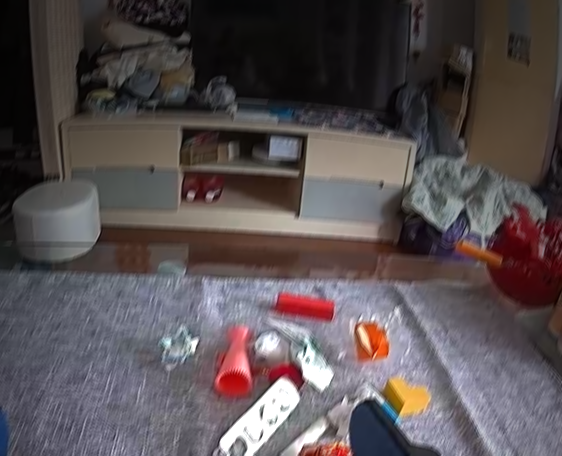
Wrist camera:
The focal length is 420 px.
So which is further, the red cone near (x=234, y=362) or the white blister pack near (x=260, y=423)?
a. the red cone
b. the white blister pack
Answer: a
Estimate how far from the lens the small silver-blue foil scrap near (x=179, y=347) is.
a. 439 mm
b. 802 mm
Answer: a
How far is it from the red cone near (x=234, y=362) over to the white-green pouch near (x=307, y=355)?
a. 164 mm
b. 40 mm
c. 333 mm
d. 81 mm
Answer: d
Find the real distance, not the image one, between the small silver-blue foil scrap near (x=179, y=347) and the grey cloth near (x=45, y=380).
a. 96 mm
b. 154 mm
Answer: b
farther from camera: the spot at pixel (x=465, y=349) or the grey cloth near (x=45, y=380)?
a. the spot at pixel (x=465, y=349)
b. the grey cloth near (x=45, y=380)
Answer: a
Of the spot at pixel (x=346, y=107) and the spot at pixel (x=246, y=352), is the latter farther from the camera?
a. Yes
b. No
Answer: b
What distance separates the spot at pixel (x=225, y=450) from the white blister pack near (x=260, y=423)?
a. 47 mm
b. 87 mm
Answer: a
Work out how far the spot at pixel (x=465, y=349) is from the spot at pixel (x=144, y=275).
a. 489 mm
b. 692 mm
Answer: a
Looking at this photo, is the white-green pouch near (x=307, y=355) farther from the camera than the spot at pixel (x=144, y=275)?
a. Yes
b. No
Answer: b
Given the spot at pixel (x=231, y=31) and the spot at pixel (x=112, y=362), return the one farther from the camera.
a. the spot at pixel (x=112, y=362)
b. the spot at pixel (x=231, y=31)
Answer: b
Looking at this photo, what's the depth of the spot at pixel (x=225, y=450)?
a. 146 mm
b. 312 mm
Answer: b
